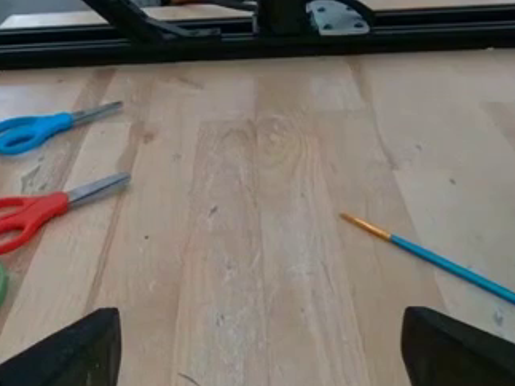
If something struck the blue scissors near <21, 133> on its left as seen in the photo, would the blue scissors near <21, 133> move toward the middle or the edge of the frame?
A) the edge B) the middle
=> B
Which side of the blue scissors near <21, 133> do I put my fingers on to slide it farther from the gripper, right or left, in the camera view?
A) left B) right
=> B
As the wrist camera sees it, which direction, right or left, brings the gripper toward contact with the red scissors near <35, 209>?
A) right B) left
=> B
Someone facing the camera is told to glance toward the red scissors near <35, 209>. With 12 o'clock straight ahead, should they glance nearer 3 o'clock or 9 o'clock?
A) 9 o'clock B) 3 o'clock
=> B
